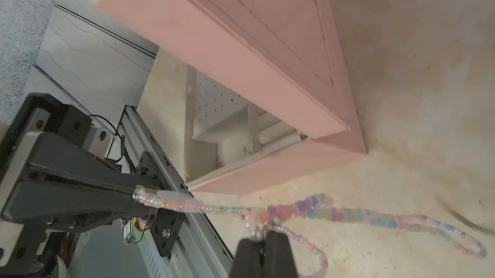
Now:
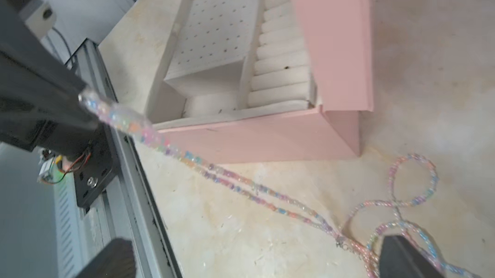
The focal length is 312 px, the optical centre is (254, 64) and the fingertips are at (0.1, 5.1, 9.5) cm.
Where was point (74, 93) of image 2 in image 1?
[132, 192]
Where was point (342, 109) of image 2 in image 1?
[326, 135]
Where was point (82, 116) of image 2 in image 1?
[143, 207]
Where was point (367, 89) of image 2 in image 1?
[336, 119]
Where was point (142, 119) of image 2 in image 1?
[182, 193]
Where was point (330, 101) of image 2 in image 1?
[313, 133]
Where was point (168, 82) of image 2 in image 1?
[196, 138]
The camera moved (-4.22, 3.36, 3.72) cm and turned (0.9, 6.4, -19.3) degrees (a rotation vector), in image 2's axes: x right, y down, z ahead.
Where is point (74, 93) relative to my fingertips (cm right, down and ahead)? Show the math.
In image 1: (132, 192)
Lens distortion: small, but non-square pixels can throw off triangulation
Depth by eye ≈ 14.8 cm
Right of the camera ≈ -8.6 cm
Down from the camera ≈ 1.2 cm
From the fingertips = (right, down, depth) − fingertips = (-8.6, 1.2, 14.8) − (0.1, 5.1, 9.5) = (-8.7, -3.9, 5.3) cm
Between the fingers? no
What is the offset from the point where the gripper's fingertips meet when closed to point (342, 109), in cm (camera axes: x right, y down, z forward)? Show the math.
In image 1: (326, 135)
Lens distortion: small
Corrected for the turn = (326, 135) rotated by (-0.9, -6.4, 19.3) degrees = (263, 153)
Shift in x = 263 − 342 = -79 px
Pixels from centre = 263 − 254 = 9 px
Depth = (focal length × move right − pixels from centre × move ahead) / shift = (312 × (-4.22) − 9 × 3.72) / (-79) = (-1316.64 − 33.48) / (-79) = -1350.12 / (-79) = 17.1 cm
Right of the camera ≈ 4.8 cm
Down from the camera ≈ 2.3 cm
From the fingertips = (right, down, depth) − fingertips = (4.8, 2.3, 17.1) − (0.1, 5.1, 9.5) = (4.7, -2.8, 7.6) cm
Between the fingers? no
